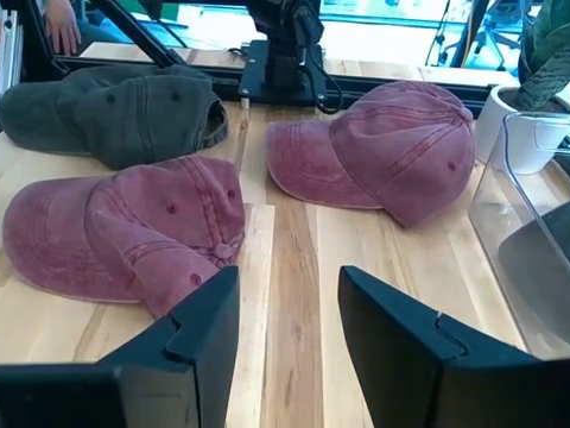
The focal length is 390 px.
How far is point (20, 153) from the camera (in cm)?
47.0
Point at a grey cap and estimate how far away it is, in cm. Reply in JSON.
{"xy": [131, 114], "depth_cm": 43.1}
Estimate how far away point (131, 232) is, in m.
0.31
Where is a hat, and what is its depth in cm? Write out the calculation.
Pixel: (385, 158)
Edges: (267, 145), (473, 158)
Size in pixels = √((473 − 267)² + (158 − 145)²) = 206 px
Real size ≈ 22.2 cm
Depth = focal length × real size ÷ size in pixels = 390 × 22.2 ÷ 206 = 42.0 cm
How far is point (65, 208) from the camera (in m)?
0.33
